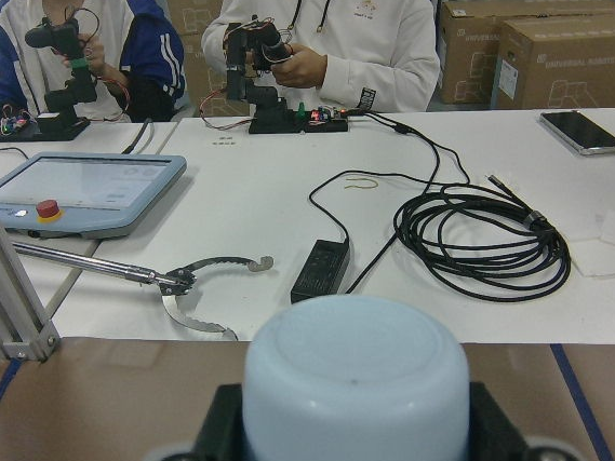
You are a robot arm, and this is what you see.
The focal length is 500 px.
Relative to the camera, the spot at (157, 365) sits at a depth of 17.6 inches.
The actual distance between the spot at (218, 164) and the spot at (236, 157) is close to 1.5 inches.
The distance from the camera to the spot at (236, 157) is 36.1 inches.
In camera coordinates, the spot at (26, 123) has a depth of 42.0 inches.
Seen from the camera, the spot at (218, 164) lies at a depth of 35.3 inches.
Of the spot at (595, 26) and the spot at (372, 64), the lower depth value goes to the spot at (372, 64).
